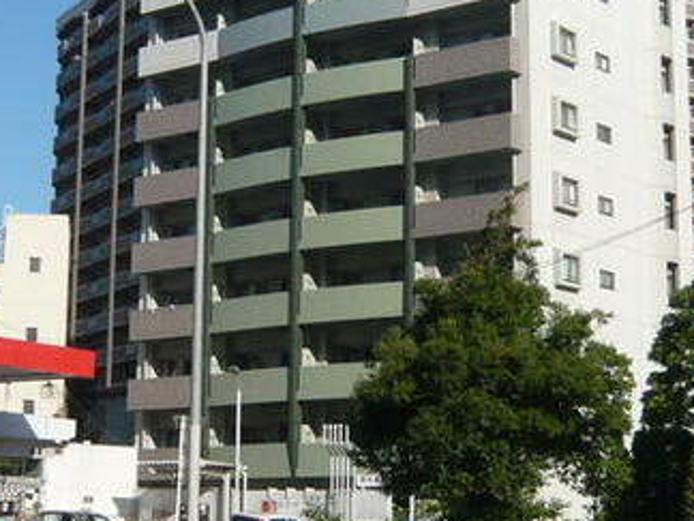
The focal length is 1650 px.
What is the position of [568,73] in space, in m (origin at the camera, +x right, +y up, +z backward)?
(10.11, 8.49, -74.39)

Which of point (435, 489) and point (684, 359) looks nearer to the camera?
point (435, 489)

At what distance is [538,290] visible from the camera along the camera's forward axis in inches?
1494

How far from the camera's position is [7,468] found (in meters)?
61.4

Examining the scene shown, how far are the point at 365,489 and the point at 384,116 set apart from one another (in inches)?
1168

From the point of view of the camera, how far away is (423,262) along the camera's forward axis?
73090 mm

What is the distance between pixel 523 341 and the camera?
36789 millimetres

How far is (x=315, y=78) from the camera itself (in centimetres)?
7712

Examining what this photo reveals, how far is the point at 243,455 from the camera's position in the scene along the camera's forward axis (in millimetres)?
75949

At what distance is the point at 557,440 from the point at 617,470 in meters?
1.68

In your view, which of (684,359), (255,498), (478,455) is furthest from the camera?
(255,498)

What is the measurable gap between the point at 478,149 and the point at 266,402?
15.5 meters

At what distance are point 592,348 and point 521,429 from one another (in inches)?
122

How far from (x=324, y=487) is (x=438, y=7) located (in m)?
22.2

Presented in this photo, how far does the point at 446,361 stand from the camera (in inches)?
1432

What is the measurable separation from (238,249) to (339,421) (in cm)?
1040

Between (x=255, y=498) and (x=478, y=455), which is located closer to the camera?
(x=478, y=455)

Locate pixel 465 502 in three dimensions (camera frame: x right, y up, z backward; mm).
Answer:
(2578, -5230, -35821)

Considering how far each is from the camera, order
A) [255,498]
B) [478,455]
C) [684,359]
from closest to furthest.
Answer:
1. [478,455]
2. [684,359]
3. [255,498]

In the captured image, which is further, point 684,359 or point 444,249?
point 444,249

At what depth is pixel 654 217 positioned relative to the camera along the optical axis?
7897 cm

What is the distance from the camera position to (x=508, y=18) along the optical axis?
73430 millimetres

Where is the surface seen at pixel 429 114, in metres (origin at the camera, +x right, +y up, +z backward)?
(3.78, 6.68, -75.29)
